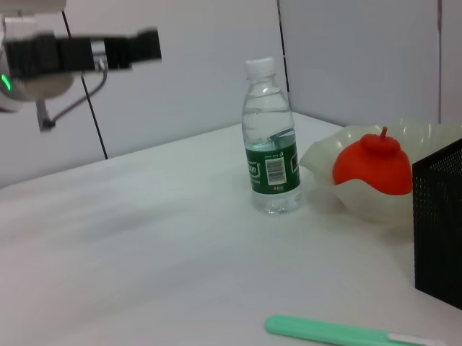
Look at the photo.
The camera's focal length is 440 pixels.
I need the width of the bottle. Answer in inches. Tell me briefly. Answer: The bottle is roughly 2.3 in across.
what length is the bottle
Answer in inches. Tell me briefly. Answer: A ruler laid along the bottle would read about 7.0 in.
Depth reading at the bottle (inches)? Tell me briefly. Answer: In this image, the depth of the bottle is roughly 19.0 in.
